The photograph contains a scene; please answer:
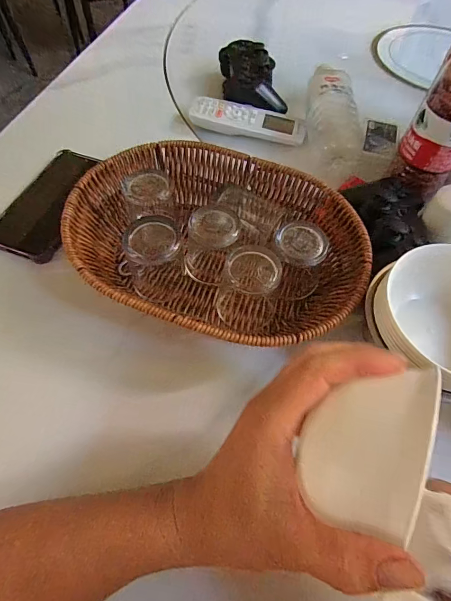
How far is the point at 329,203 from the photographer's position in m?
0.343

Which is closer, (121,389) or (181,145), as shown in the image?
(121,389)

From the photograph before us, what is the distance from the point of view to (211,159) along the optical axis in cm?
37.2

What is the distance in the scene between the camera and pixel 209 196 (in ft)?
1.267

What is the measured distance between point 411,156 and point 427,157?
1.6 centimetres

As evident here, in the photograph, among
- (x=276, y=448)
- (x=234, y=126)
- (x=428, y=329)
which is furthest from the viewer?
(x=234, y=126)

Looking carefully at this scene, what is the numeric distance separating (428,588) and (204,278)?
0.885 feet

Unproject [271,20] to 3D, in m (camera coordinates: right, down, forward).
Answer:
(0.090, -0.553, 0.682)

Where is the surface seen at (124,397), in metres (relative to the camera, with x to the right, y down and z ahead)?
(-0.091, 0.088, 0.313)

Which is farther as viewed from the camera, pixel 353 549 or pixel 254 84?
pixel 254 84

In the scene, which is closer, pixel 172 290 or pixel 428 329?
pixel 428 329

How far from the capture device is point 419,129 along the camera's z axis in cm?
35.1

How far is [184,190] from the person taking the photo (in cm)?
39.0

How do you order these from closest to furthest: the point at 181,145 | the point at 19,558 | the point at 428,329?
the point at 19,558 → the point at 428,329 → the point at 181,145

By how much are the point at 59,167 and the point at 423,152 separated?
422mm

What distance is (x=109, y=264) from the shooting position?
344 millimetres

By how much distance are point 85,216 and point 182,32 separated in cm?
53.9

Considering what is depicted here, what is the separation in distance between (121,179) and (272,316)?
210 mm

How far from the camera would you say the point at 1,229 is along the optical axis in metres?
0.373

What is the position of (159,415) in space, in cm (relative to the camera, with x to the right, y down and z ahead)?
(-5.8, 10.1, 30.4)

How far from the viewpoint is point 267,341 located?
258 mm

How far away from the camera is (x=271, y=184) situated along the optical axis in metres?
0.366

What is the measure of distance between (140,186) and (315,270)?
18.7 cm
